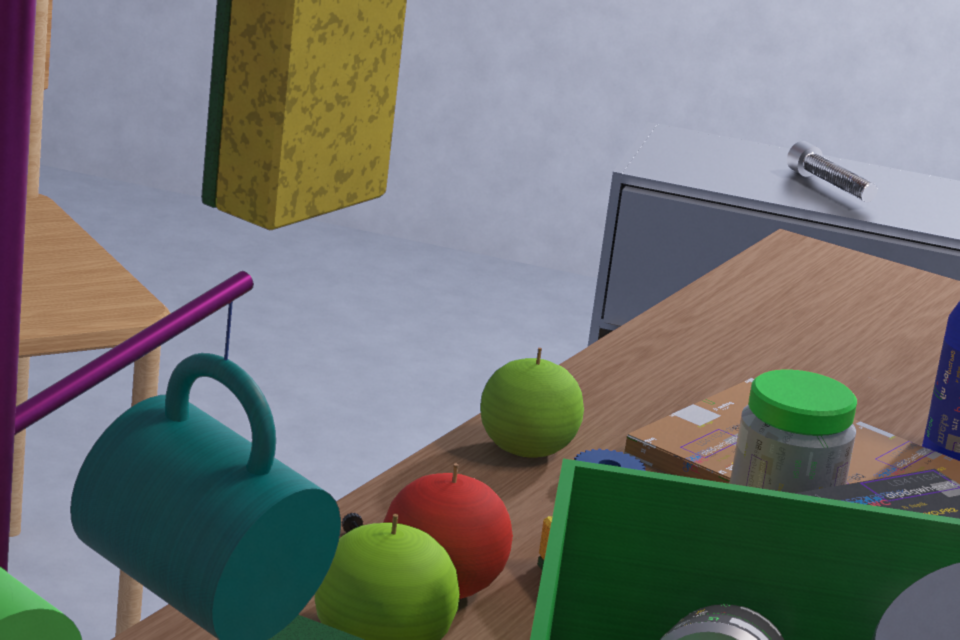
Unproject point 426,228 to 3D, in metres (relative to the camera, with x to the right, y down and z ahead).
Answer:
(-0.093, -0.160, 4.289)

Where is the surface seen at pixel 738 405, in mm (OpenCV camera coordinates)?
(164, 54, 1554)

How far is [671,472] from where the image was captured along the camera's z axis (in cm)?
147.8

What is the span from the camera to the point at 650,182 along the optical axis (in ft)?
7.68

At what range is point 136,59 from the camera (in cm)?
432.2

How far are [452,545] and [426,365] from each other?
2.53 m

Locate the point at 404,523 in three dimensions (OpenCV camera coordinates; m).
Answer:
(-0.039, 0.106, 1.276)

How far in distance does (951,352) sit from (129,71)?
300.1 centimetres

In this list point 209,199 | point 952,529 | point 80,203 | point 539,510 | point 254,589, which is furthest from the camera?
point 80,203

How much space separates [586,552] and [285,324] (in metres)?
2.70

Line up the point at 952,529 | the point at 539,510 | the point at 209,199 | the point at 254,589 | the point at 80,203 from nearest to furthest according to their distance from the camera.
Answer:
the point at 209,199
the point at 254,589
the point at 952,529
the point at 539,510
the point at 80,203

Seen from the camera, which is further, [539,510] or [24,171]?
[539,510]

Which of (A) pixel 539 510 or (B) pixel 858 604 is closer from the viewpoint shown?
(B) pixel 858 604

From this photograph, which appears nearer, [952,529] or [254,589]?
[254,589]

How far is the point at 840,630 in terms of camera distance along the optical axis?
1209 mm

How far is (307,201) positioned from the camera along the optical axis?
0.83 m

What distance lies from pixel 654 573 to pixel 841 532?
0.09m

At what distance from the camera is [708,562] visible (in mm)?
1203

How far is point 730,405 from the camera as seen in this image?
5.094ft

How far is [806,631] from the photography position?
121.1cm

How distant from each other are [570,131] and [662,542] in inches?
117.73

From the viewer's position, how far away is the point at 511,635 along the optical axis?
1275 mm

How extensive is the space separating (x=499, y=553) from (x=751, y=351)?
44.4 centimetres
